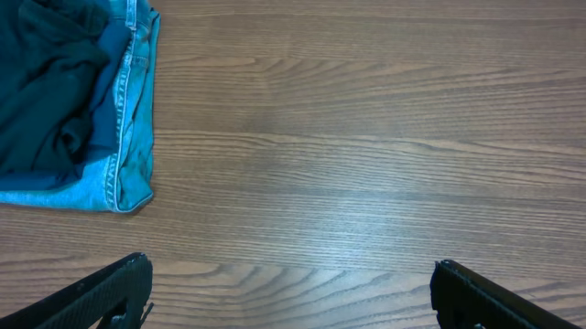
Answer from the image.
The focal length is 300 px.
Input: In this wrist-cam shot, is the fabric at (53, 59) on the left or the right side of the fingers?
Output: Left
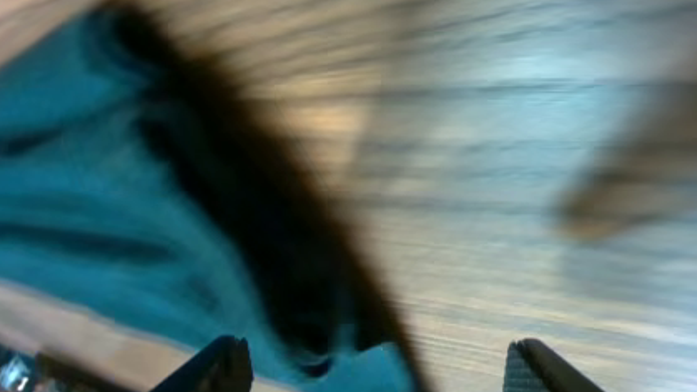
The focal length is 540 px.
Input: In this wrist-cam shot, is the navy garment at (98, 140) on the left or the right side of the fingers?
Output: Left
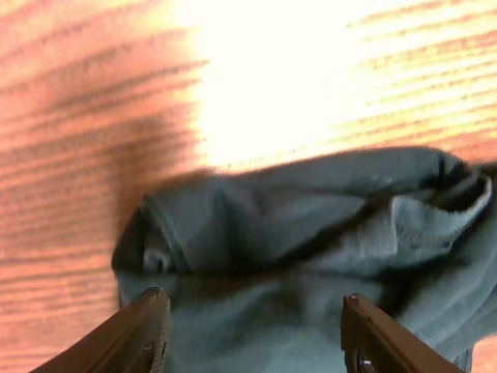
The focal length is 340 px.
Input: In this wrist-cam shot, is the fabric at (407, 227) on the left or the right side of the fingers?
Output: Right
